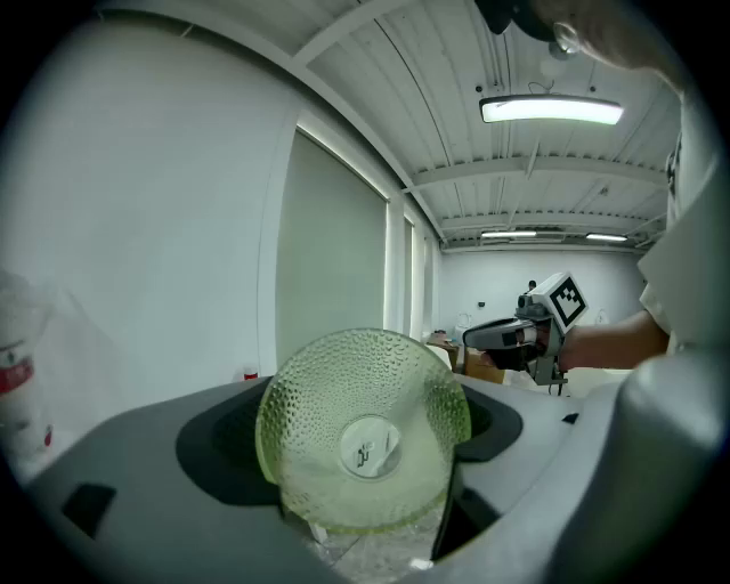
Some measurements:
Where along the depth axis is the point at (342, 343), counting from the camera?
0.09 m

For the log: distance between the point at (258, 362) and the point at (327, 236)?
1.00 m

Which sits further from the lens, the point at (327, 236) or the point at (258, 362)?
The point at (327, 236)

